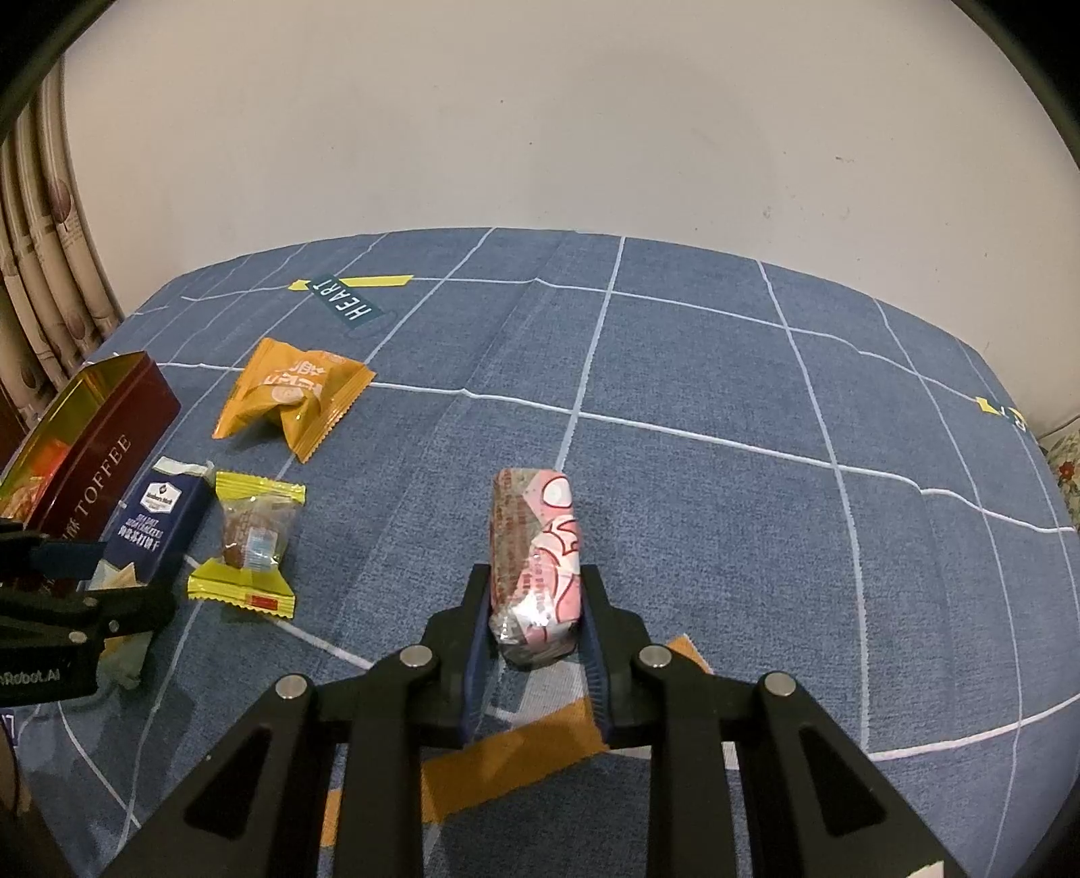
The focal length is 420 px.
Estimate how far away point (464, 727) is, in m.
0.062
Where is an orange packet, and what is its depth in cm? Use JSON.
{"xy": [305, 388], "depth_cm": 17.0}
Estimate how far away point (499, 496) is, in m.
0.117
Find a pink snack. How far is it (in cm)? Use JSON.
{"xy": [534, 525], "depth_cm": 10.7}
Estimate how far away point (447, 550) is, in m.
0.140
